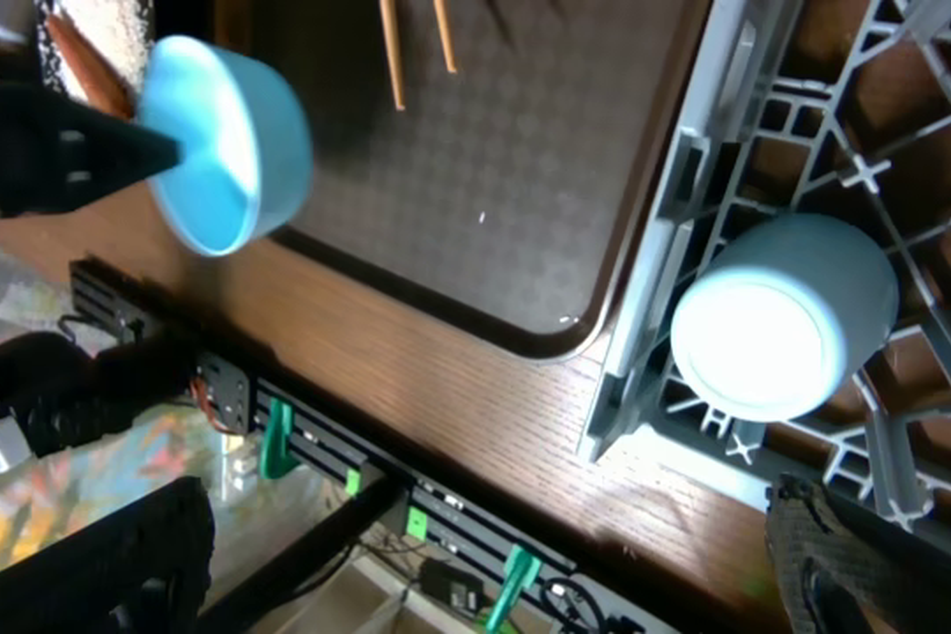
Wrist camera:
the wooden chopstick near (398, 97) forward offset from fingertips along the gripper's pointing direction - 0.22 m
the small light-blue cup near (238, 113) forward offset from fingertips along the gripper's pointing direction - 0.23 m
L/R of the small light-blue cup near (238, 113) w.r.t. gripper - left
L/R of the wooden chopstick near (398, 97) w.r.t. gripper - left
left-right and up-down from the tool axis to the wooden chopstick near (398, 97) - left: 0.04 m, then up: 0.05 m
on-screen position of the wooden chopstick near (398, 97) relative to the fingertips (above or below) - above
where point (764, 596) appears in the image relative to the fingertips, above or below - below
